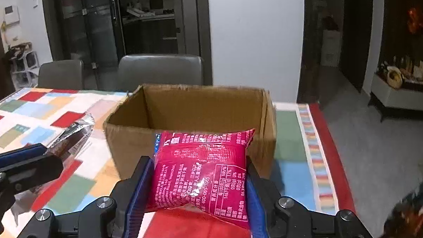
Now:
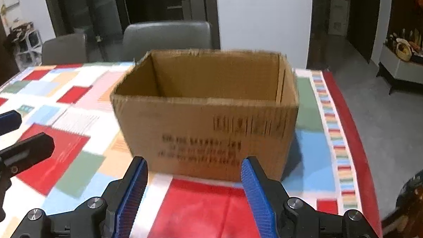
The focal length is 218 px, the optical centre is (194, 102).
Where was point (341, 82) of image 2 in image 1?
[332, 112]
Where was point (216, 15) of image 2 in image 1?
[209, 47]
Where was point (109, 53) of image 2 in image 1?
[104, 80]
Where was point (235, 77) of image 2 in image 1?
[221, 111]
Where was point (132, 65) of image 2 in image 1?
[125, 95]
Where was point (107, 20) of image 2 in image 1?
[103, 48]
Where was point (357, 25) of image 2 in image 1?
[349, 56]
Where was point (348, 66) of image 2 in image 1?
[340, 97]
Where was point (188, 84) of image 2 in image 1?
[176, 117]
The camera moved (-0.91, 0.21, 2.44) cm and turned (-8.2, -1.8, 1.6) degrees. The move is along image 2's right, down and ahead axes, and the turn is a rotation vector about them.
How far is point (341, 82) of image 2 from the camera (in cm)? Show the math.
In image 1: (332, 112)
Lens distortion: too large to triangulate
Depth ~ 176.0 cm
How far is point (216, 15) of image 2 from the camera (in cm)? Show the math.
In image 1: (209, 47)
Lens distortion: too large to triangulate
Depth ~ 130.1 cm
